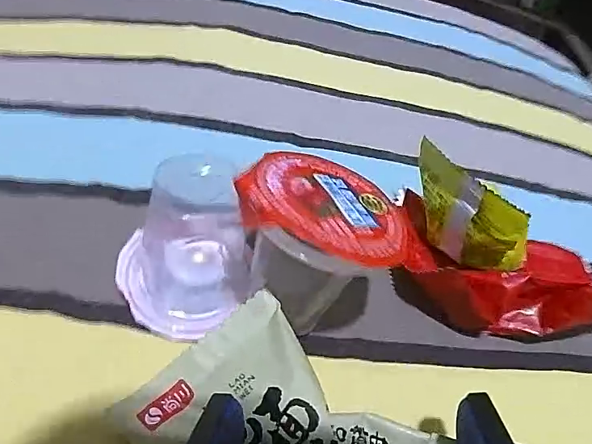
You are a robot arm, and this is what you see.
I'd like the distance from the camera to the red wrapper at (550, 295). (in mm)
164mm
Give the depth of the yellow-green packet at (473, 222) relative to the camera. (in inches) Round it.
6in
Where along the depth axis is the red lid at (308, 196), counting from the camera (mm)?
124mm
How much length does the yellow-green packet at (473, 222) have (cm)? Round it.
5cm
